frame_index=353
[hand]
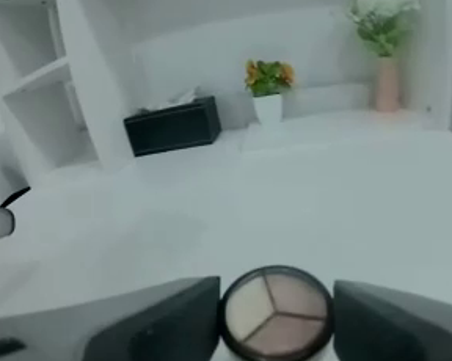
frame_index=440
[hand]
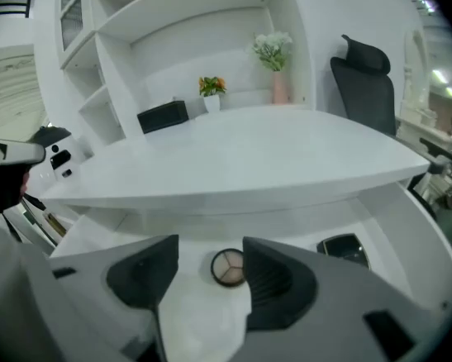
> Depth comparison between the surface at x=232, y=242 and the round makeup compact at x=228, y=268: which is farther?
the surface at x=232, y=242
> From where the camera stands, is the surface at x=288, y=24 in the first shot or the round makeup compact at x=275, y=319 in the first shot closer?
the round makeup compact at x=275, y=319 in the first shot
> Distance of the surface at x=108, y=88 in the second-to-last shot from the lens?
roughly 20.4 in
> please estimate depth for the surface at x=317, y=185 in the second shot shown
roughly 3.0 in
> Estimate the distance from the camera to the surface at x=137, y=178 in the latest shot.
roughly 4.7 in
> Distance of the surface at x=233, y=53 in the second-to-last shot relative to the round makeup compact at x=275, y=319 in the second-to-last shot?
roughly 24.6 in
